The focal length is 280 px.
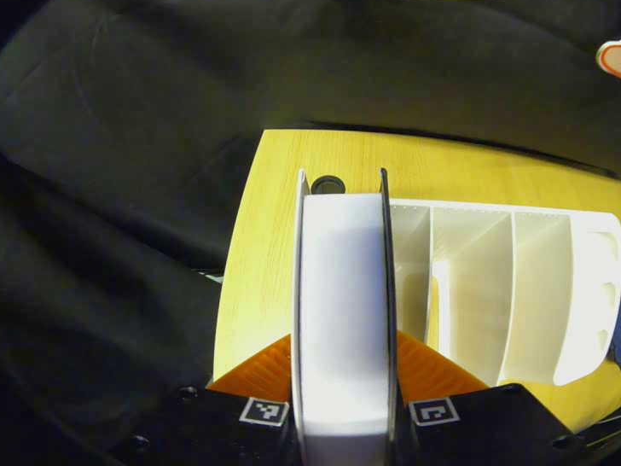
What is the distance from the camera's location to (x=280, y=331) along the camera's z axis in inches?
14.33

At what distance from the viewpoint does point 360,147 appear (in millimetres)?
439

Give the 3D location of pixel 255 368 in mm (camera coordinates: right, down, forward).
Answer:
(-27, 68, 107)

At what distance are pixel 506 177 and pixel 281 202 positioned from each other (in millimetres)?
411

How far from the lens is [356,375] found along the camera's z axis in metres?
0.099

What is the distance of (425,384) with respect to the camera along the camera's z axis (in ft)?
0.279

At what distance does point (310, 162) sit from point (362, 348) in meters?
0.384

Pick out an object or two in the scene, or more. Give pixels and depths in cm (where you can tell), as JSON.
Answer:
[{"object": "bookshelf", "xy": [527, 290]}, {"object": "book", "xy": [344, 316], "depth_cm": 11.2}]

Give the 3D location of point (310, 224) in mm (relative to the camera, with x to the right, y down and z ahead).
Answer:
(0, -5, 132)

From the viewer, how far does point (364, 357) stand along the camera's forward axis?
0.333ft

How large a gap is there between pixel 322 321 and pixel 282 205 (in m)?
0.326

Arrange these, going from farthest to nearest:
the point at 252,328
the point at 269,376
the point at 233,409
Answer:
1. the point at 252,328
2. the point at 269,376
3. the point at 233,409

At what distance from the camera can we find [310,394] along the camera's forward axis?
97mm

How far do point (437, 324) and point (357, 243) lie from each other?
29.3 centimetres

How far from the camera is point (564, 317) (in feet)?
0.604

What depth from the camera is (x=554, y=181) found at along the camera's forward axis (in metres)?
0.384

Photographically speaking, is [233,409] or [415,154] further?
[415,154]

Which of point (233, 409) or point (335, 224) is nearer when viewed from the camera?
point (233, 409)
